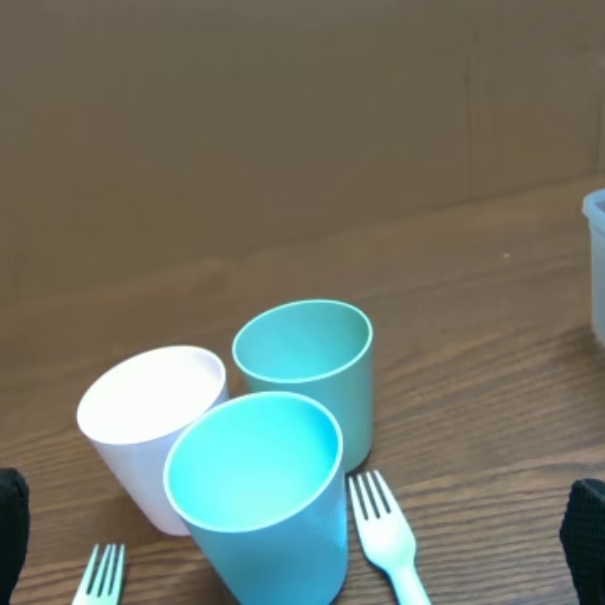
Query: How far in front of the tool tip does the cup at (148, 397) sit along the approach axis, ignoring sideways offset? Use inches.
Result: 7.0 inches.
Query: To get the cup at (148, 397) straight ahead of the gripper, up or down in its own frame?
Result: Down.
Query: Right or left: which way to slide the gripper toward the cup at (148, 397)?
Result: Left.
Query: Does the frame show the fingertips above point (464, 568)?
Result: Yes.
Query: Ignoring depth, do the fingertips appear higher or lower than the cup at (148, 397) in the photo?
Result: Lower.
